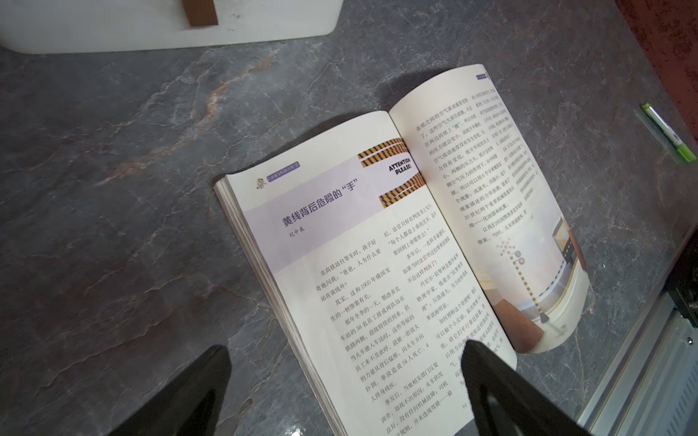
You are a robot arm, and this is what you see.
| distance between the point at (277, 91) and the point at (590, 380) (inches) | 18 |
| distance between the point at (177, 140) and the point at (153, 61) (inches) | 3 |
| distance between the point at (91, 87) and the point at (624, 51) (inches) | 32 |
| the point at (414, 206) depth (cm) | 23 |
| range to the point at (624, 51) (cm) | 48 |
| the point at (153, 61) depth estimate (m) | 0.20 |
